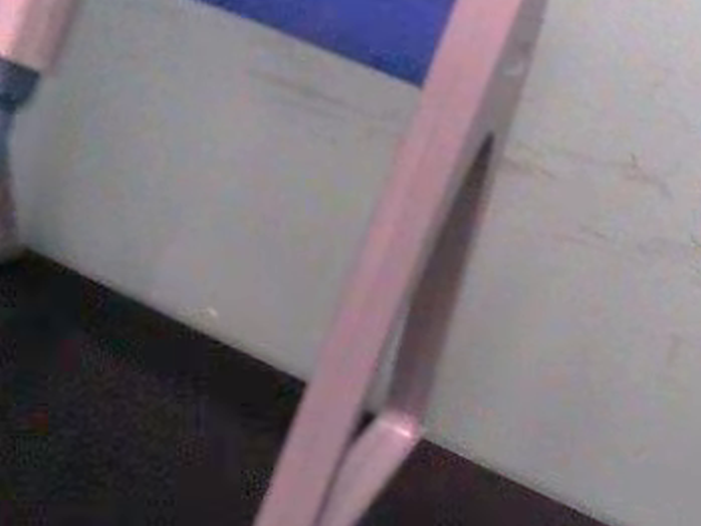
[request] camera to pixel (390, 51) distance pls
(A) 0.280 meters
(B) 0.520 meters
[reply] A
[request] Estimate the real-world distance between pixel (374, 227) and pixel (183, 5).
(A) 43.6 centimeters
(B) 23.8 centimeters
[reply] B
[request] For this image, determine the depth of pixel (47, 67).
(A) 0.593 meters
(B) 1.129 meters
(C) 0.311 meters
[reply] C
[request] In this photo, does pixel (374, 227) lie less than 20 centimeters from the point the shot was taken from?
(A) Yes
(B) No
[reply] B
